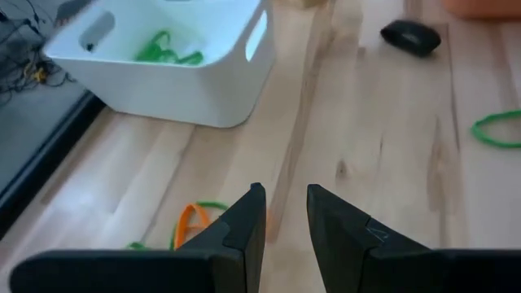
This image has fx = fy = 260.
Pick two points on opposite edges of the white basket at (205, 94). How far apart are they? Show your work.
Real size ≈ 19.9 cm
Edge pixels: (57, 63), (271, 63)
Size in the image = 271 - 57 = 214 px
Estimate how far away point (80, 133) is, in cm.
28.7
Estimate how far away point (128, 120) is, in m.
0.29
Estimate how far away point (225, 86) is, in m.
0.21
